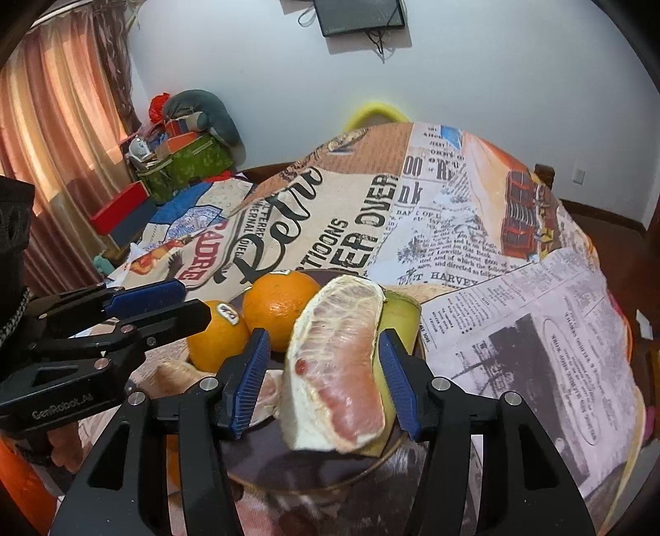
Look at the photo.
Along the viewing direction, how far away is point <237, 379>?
approx. 7.9 centimeters
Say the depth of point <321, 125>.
approx. 126.7 centimeters
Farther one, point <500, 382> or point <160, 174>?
point <160, 174>
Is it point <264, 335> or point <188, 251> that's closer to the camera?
point <264, 335>
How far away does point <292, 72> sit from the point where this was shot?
approx. 106.0 centimeters
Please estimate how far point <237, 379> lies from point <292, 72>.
approx. 149.7 centimeters
